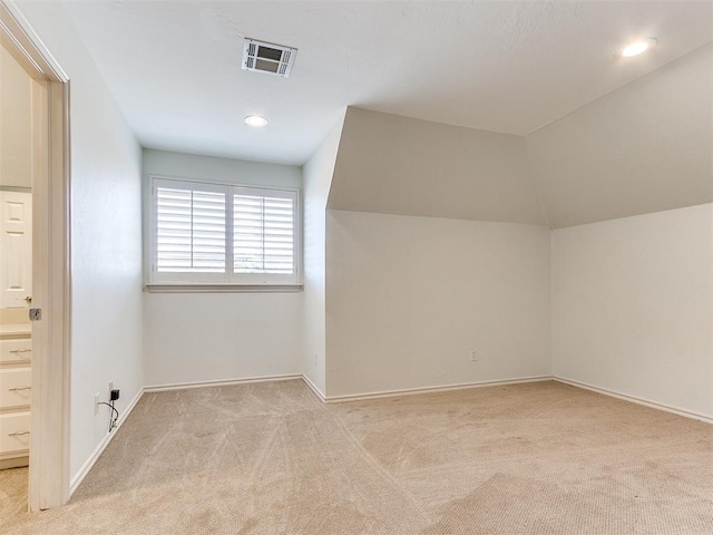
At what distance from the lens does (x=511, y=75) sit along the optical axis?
2.42 m

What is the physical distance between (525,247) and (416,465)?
9.80ft

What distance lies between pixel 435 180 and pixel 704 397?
9.39 feet

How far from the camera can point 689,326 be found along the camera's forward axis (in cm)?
310

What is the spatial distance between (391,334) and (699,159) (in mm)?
2838

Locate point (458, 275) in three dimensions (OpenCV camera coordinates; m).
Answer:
(1.11, 0.09, 4.00)

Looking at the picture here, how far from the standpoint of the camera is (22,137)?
242 cm

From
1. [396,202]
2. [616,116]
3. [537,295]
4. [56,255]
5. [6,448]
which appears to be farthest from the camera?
[537,295]

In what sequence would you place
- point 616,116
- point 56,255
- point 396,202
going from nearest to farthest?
1. point 56,255
2. point 616,116
3. point 396,202

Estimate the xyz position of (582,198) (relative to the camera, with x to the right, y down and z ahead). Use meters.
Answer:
(2.29, -0.70, 3.72)

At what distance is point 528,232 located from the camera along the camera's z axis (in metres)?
4.31

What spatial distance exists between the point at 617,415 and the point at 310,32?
12.1 feet

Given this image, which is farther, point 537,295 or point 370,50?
point 537,295

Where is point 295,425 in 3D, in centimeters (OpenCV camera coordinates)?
(-47, 123, 286)

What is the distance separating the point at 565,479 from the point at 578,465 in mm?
239

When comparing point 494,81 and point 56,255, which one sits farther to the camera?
point 494,81

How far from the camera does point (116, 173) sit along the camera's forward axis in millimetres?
2746

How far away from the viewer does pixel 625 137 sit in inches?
115

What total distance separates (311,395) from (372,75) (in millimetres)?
2846

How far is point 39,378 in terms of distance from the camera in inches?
69.2

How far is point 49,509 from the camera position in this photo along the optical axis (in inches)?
70.1

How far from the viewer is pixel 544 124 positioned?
3203 mm

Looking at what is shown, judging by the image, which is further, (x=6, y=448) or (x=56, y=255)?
(x=6, y=448)
